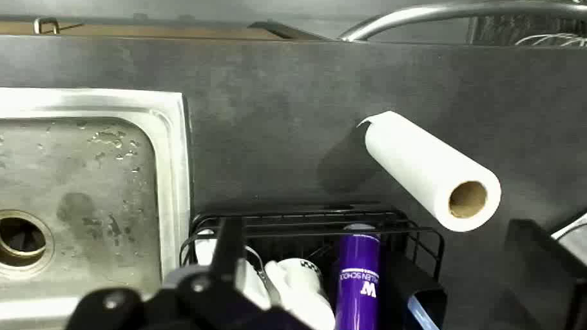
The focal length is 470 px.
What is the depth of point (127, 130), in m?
0.687
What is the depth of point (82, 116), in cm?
55.1
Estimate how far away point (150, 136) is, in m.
0.567
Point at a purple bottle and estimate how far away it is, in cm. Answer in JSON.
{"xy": [355, 325], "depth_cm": 51.5}
